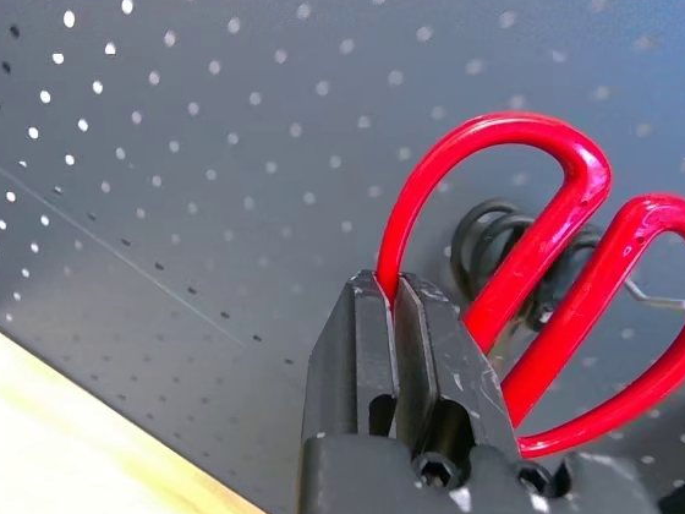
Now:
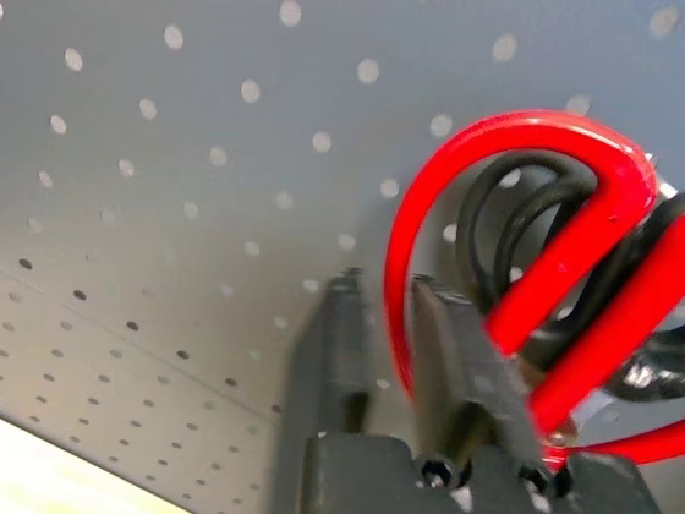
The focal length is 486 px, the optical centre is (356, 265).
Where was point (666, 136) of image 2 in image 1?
hidden
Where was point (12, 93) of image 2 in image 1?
[195, 152]
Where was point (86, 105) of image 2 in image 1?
[239, 162]
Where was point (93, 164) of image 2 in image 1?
[233, 197]
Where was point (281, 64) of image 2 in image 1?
[362, 147]
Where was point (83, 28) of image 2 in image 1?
[251, 120]
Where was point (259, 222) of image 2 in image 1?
[334, 239]
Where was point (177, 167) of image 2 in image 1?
[288, 202]
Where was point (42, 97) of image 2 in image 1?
[213, 155]
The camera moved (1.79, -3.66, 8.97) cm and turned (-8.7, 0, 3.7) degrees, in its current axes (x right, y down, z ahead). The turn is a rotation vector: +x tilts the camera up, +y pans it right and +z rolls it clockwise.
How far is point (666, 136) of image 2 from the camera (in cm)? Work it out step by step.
Same point in image 1: hidden, so can't triangulate
Depth by eye ≈ 11.8 cm
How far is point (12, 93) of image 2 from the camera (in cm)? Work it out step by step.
Same point in image 1: (195, 152)
Lens distortion: small
Corrected for the turn = (195, 152) rotated by (8.7, 0, -3.7) degrees = (178, 82)
Disparity in x = 178 − 12 = 166 px
Pixels from centre = 178 − 356 = -178 px
Depth = (focal length × move right − pixels from centre × move ahead) / disparity = (486 × 1.79 − (-178) × 8.97) / 166 = (869.94 − (-1596.66)) / 166 = 2466.6 / 166 = 14.9 cm
